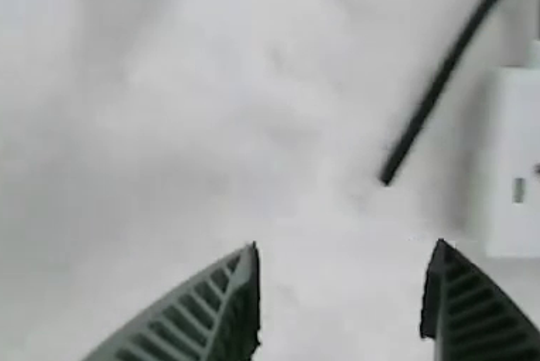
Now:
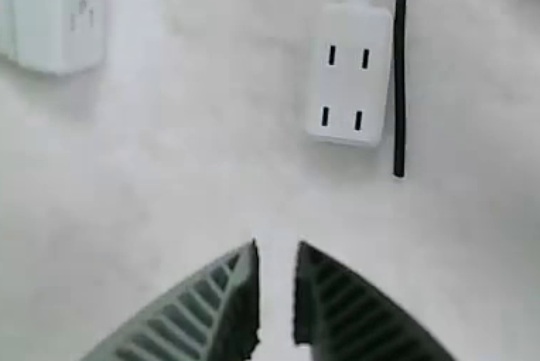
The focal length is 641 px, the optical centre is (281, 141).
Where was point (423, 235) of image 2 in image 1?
hidden
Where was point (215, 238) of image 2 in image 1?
[184, 246]
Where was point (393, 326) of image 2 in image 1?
on the gripper
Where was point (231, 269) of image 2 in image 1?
on the gripper
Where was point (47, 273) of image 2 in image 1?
out of view
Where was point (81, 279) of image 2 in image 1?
out of view
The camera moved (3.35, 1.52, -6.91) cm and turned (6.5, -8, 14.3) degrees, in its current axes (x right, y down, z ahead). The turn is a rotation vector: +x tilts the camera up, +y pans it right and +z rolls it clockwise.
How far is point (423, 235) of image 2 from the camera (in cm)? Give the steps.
In image 1: hidden, so can't triangulate
Depth ≈ 23.6 cm
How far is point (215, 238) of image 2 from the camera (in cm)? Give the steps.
In image 1: (184, 246)
Lens distortion: small
Without the rotation = (184, 246) rotated by (-6.5, 8, -14.3) degrees = (311, 331)
Shift in x = 311 − 215 = 96 px
Pixels from centre = 311 − 281 = 30 px
Depth = (focal length × move right − pixels from centre × move ahead) ÷ shift = (641 × 3.35 − 30 × (-6.91)) ÷ 96 = (2147.35 − (-207.3)) ÷ 96 = 2354.65 ÷ 96 = 24.5 cm
